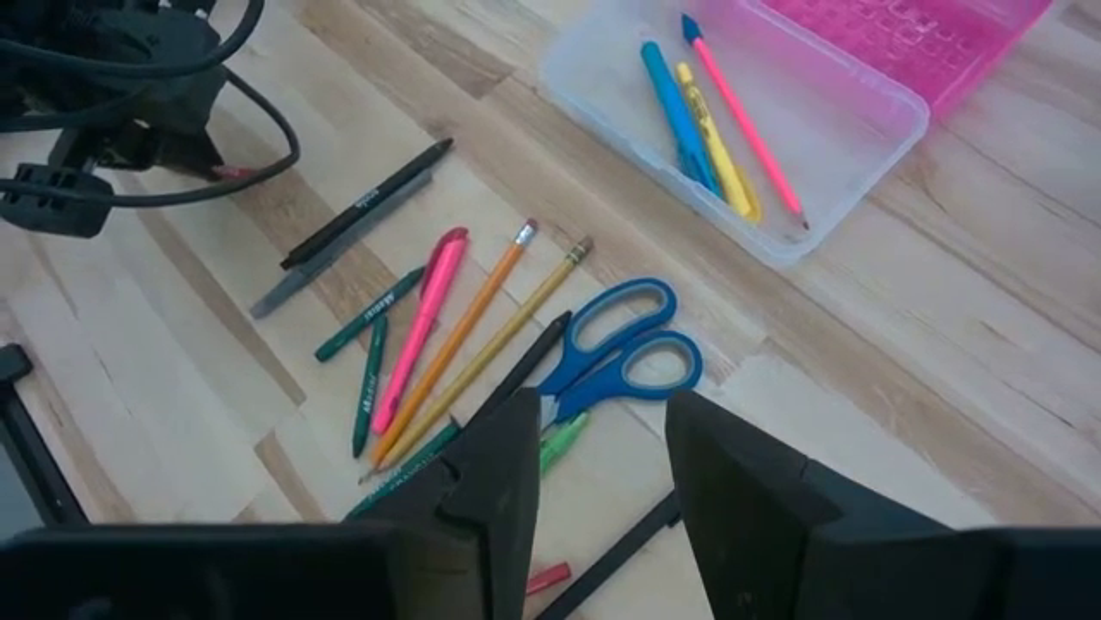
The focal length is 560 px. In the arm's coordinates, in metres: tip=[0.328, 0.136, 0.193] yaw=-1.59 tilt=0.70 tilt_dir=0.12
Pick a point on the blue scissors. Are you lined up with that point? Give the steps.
Blue scissors: pixel (582, 381)
Spot straight below the gripper: (612, 472)
Gap right in the picture ≈ -0.016 m
Gap up in the picture ≈ 0.051 m
Picture right, in the arm's axes = (cos(yaw), sin(yaw)) = (cos(-1.59), sin(-1.59)) = (-0.019, -1.000)
Picture up, in the arm's axes = (-sin(yaw), cos(yaw)) = (1.000, -0.019)
Move = gap right × picture right + gap up × picture up = -0.016 × (-0.019, -1.000) + 0.051 × (1.000, -0.019) = (0.051, 0.015) m
New position = tip + move = (0.328, 0.136) + (0.051, 0.015) = (0.379, 0.151) m
Length of the move = √(0.051² + 0.015²) = 0.053 m
Lined up (within 0.02 m)? 0.053 ≥ 0.02, so no
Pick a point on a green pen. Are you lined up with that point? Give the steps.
Green pen: pixel (327, 352)
Spot straight below the gripper: (612, 472)
Gap right in the picture ≈ -0.176 m
Gap up in the picture ≈ 0.073 m
Picture right, in the arm's axes = (cos(yaw), sin(yaw)) = (cos(-1.59), sin(-1.59)) = (-0.019, -1.000)
Picture up, in the arm's axes = (-sin(yaw), cos(yaw)) = (1.000, -0.019)
Move = gap right × picture right + gap up × picture up = -0.176 × (-0.019, -1.000) + 0.073 × (1.000, -0.019) = (0.076, 0.175) m
New position = tip + move = (0.328, 0.136) + (0.076, 0.175) = (0.404, 0.311) m
Length of the move = √(0.076² + 0.175²) = 0.191 m
Lined up (within 0.02 m)? 0.191 ≥ 0.02, so no
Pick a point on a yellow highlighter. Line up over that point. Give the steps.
Yellow highlighter: pixel (735, 183)
Spot straight below the gripper: (612, 472)
Gap right in the picture ≈ 0.081 m
Gap up in the picture ≈ 0.172 m
Picture right, in the arm's axes = (cos(yaw), sin(yaw)) = (cos(-1.59), sin(-1.59)) = (-0.019, -1.000)
Picture up, in the arm's axes = (-sin(yaw), cos(yaw)) = (1.000, -0.019)
Move = gap right × picture right + gap up × picture up = 0.081 × (-0.019, -1.000) + 0.172 × (1.000, -0.019) = (0.170, -0.084) m
New position = tip + move = (0.328, 0.136) + (0.170, -0.084) = (0.498, 0.052) m
Length of the move = √(0.170² + (-0.084)²) = 0.190 m
Lined up already (within 0.02 m)? 0.190 ≥ 0.02, so no
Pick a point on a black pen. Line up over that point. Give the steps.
Black pen: pixel (365, 205)
Spot straight below the gripper: (612, 472)
Gap right in the picture ≈ -0.163 m
Gap up in the picture ≈ 0.175 m
Picture right, in the arm's axes = (cos(yaw), sin(yaw)) = (cos(-1.59), sin(-1.59)) = (-0.019, -1.000)
Picture up, in the arm's axes = (-sin(yaw), cos(yaw)) = (1.000, -0.019)
Move = gap right × picture right + gap up × picture up = -0.163 × (-0.019, -1.000) + 0.175 × (1.000, -0.019) = (0.178, 0.160) m
New position = tip + move = (0.328, 0.136) + (0.178, 0.160) = (0.506, 0.296) m
Length of the move = √(0.178² + 0.160²) = 0.239 m
Lined up already (within 0.02 m)? 0.239 ≥ 0.02, so no
